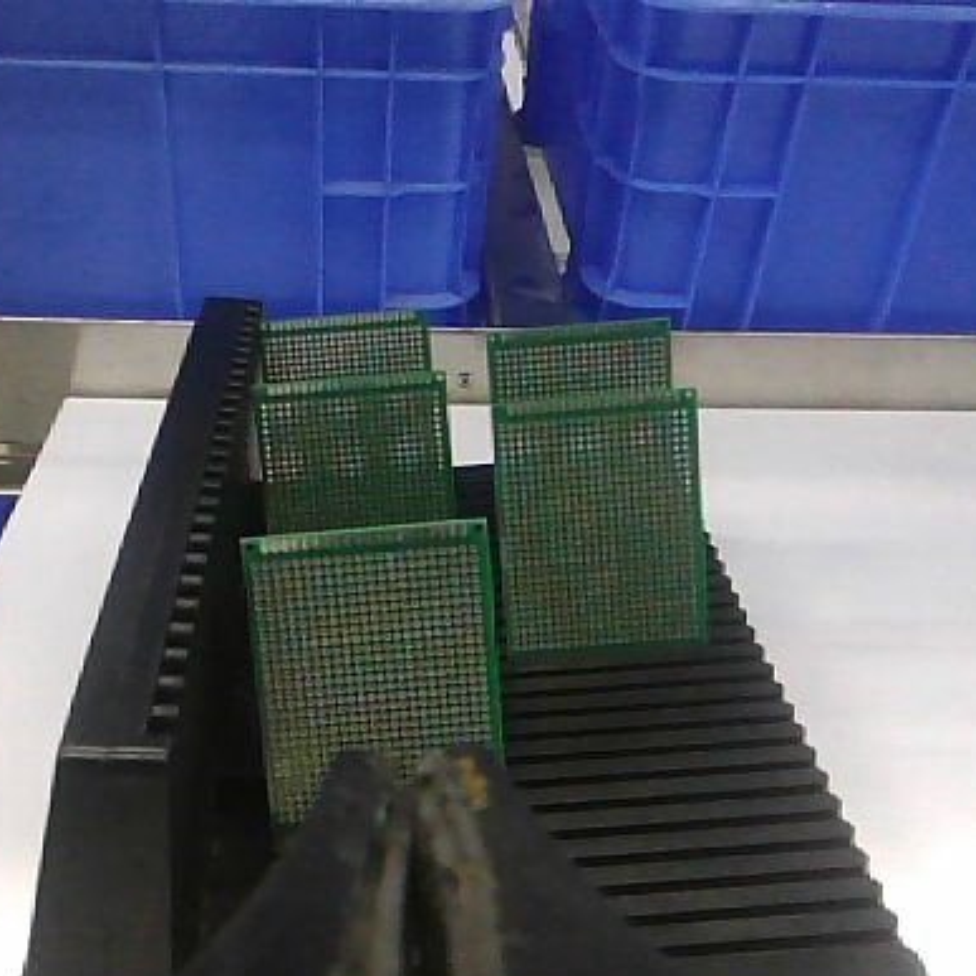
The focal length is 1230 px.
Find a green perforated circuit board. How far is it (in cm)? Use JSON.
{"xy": [369, 619], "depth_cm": 30.3}
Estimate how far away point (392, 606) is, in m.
0.302
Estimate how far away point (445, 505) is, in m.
0.390
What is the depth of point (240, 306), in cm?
43.0
